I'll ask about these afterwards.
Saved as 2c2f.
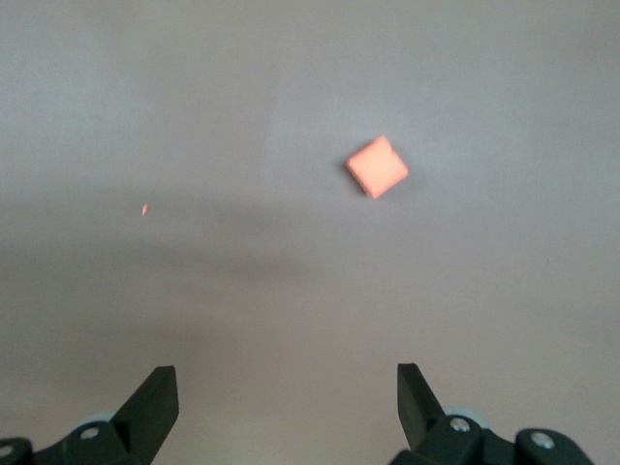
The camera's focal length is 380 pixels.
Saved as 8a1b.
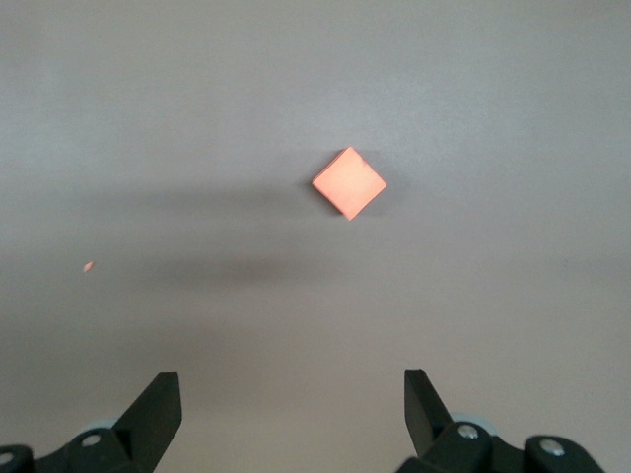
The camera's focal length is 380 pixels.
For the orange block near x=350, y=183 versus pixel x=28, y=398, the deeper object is pixel x=28, y=398.
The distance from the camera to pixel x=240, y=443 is 58.3 centimetres.
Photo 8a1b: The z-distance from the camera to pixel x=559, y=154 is 49.4 centimetres.
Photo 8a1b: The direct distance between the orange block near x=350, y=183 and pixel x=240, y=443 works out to 43.4 centimetres.
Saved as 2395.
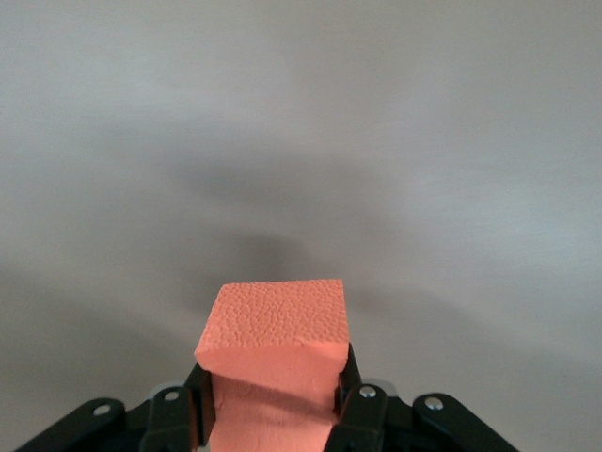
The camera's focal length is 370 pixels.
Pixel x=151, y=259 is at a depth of 31.3 centimetres.
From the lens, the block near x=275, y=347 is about 12.4 centimetres away.
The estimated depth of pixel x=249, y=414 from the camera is 13.4 centimetres.
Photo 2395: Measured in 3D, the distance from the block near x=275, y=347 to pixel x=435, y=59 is 22.8 centimetres.
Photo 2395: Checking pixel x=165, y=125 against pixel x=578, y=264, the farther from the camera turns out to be pixel x=165, y=125.
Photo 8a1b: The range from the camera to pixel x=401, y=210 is 51.0 centimetres.
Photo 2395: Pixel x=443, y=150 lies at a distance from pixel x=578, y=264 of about 12.1 centimetres.
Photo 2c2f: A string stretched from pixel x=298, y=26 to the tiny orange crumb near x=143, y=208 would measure 37.2 centimetres.
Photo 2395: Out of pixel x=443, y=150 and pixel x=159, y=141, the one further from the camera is pixel x=159, y=141.
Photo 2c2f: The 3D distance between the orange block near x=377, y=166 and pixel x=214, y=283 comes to 32.3 centimetres.
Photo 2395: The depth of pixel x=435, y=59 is 25.3 centimetres.
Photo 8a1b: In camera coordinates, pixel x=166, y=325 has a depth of 54.5 centimetres.
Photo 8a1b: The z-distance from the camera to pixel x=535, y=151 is 49.3 centimetres.
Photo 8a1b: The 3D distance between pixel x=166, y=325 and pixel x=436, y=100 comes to 47.9 centimetres.
